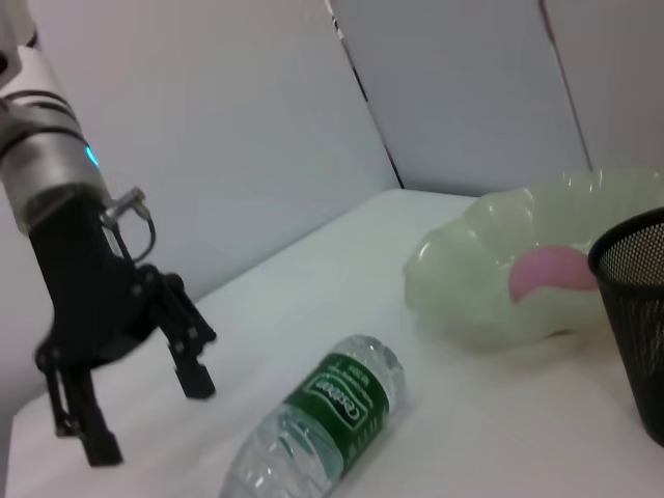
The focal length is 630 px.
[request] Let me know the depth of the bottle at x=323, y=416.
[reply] Depth: 40.0 centimetres.
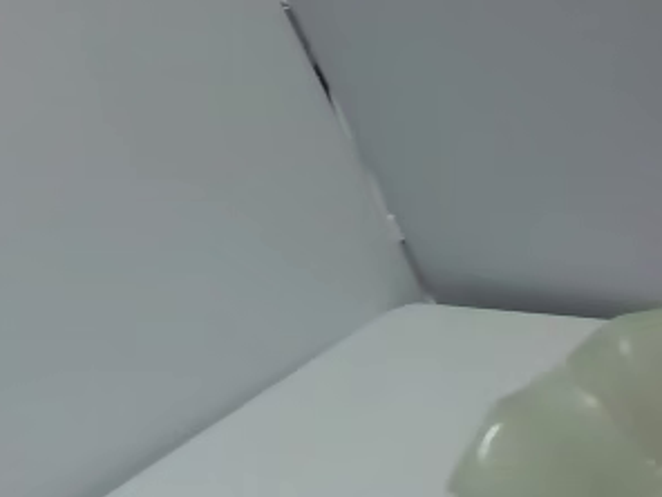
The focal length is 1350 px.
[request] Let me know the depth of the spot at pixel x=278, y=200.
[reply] Depth: 95.3 centimetres.
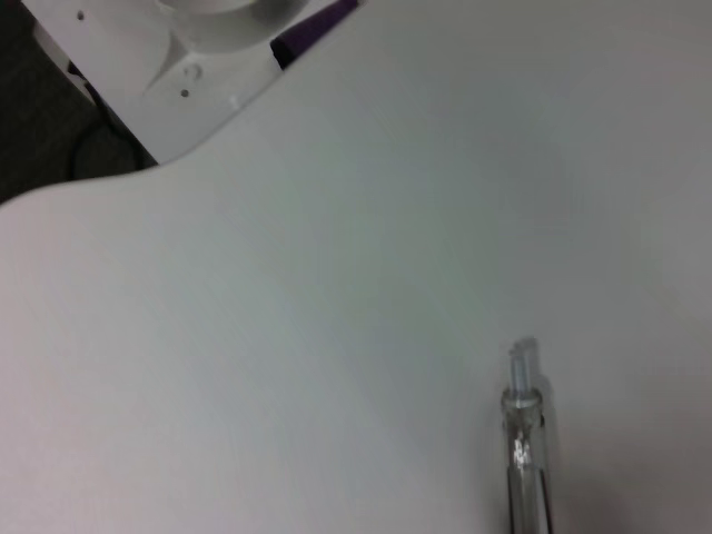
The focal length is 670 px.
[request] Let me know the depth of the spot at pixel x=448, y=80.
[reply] Depth: 19.9 centimetres.
